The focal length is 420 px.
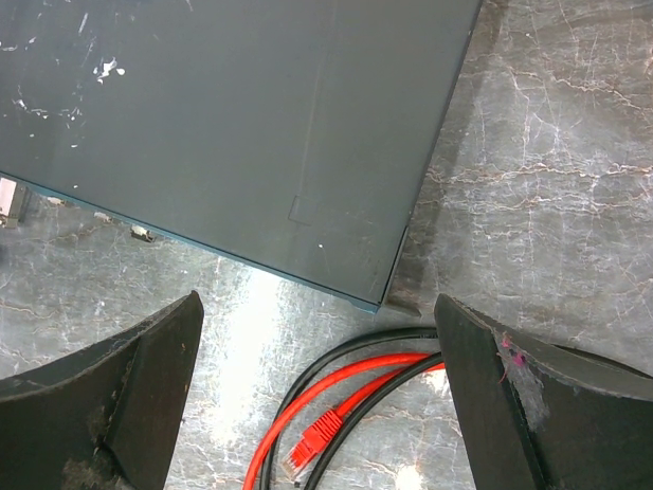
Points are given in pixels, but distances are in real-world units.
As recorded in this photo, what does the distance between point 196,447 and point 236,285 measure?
10.6cm

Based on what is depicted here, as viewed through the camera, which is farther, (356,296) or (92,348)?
(356,296)

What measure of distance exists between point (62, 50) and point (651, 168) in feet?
1.139

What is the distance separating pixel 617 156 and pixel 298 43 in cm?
18.7

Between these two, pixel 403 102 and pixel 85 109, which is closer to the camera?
pixel 403 102

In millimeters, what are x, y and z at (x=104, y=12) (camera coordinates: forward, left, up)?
(245, 133, 139)

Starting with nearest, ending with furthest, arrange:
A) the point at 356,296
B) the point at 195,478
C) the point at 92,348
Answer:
the point at 92,348
the point at 356,296
the point at 195,478

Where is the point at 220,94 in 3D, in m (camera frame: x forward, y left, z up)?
(0.228, 0.058, 0.083)

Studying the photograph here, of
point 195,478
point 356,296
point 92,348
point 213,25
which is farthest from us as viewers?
point 195,478

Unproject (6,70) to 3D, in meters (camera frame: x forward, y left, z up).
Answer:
(0.254, 0.198, 0.108)

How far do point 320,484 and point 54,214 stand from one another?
0.837ft

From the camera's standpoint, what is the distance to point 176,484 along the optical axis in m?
0.260

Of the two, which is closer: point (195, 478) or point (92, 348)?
point (92, 348)

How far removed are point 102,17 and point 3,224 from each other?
166 millimetres

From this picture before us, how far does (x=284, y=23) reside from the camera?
224mm

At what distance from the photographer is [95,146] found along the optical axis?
23.9 centimetres

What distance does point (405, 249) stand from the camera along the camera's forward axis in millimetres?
246

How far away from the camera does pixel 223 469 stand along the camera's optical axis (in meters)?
0.255

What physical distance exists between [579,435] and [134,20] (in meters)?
0.284

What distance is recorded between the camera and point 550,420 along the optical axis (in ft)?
0.248

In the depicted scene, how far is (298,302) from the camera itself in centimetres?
25.5

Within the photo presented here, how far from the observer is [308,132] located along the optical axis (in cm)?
21.7

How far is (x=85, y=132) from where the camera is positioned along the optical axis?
241 mm
